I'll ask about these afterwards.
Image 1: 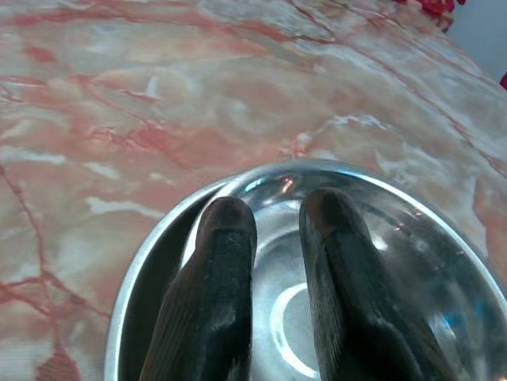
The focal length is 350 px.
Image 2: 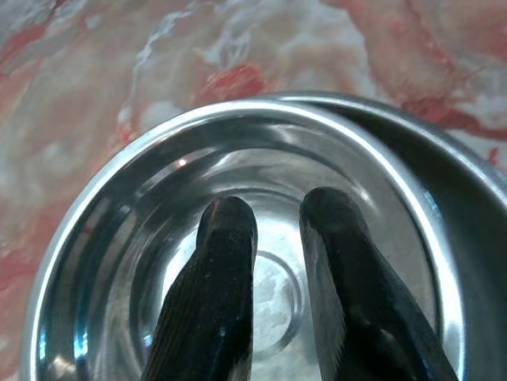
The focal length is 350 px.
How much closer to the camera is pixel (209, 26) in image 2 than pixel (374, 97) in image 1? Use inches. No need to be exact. 5 in
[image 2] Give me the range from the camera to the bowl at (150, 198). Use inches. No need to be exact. about 6 in
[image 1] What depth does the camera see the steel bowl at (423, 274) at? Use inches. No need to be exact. about 7 in
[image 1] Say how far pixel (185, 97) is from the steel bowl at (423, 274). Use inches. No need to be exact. about 9 in
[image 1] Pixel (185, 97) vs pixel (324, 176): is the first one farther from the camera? yes
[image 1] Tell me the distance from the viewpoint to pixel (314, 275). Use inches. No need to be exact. about 3 in
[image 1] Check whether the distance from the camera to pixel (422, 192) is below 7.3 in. no
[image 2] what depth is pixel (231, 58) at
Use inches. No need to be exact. about 9 in
